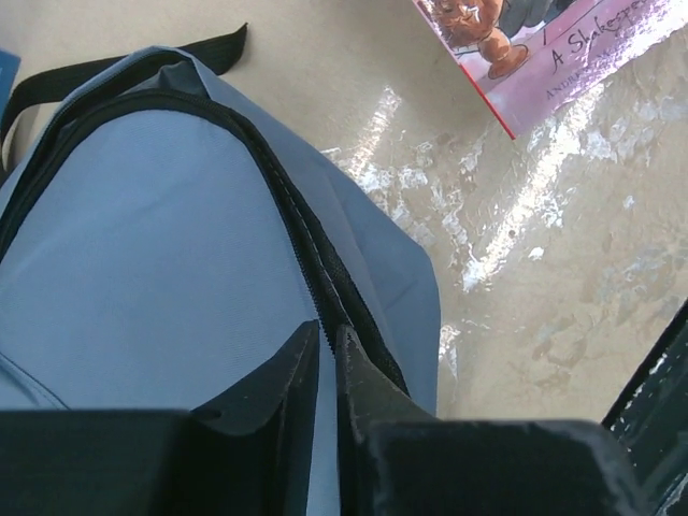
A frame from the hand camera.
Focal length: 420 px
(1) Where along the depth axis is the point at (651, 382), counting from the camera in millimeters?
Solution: Approx. 303 millimetres.
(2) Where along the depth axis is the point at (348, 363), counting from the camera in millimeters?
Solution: Approx. 102 millimetres.
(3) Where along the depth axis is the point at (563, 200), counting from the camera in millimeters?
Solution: Approx. 296 millimetres.
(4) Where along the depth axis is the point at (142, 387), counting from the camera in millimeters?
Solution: Approx. 210 millimetres.
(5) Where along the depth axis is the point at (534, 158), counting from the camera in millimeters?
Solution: Approx. 294 millimetres.
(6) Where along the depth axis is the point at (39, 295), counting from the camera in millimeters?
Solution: Approx. 221 millimetres.
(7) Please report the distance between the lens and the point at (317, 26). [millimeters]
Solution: Approx. 297 millimetres.
